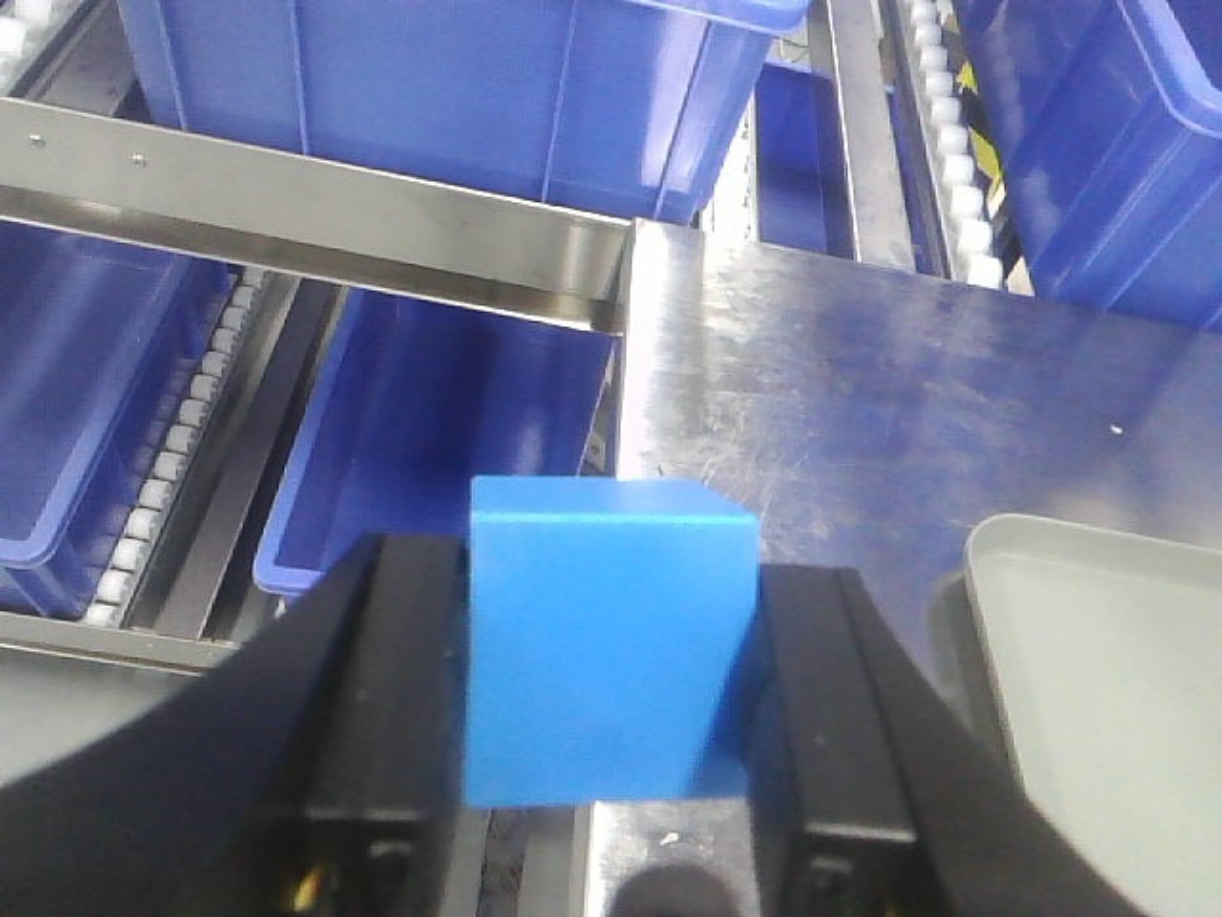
Query: Which side should I shove the blue bin @ (104, 319) from, right or left, so it slides out of the frame across the closer side edge?
Result: right
Query: If the camera pans left, does the blue bin @ (104, 319) leave the frame later or earlier than whatever is at the centre right now?
Result: later
